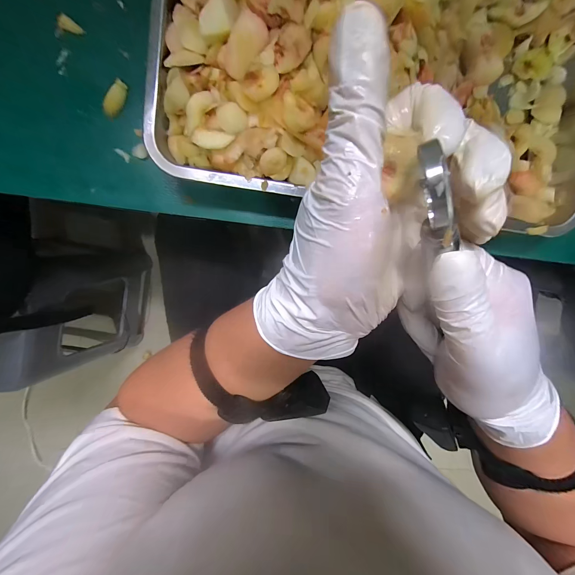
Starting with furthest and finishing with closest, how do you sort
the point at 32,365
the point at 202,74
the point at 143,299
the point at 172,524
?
1. the point at 143,299
2. the point at 32,365
3. the point at 202,74
4. the point at 172,524

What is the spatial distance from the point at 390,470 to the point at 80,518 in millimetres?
224

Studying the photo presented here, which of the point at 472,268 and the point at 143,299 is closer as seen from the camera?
the point at 472,268

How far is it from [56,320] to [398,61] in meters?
0.84

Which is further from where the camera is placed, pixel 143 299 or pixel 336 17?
pixel 143 299

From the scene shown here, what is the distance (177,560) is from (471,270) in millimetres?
214

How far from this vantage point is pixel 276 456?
22.5 cm

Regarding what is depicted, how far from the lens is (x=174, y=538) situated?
15.9 cm

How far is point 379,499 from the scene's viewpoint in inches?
8.10

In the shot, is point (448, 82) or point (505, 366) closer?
point (505, 366)

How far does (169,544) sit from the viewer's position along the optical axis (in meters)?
0.16

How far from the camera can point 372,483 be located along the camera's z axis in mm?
217

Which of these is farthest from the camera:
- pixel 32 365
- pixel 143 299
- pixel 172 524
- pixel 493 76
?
pixel 143 299

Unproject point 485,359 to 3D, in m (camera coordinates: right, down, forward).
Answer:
(0.093, 0.034, 0.127)

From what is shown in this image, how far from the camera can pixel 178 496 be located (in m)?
0.18

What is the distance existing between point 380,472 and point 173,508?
162 mm

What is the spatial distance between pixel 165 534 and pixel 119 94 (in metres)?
0.42

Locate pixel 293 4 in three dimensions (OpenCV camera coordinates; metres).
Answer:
(0.005, -0.233, 0.223)

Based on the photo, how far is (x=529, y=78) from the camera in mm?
328

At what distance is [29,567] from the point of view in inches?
5.71

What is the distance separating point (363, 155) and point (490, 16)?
39.9 cm

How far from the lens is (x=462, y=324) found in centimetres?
12.5

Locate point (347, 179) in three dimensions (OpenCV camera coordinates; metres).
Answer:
(0.023, -0.041, 0.103)
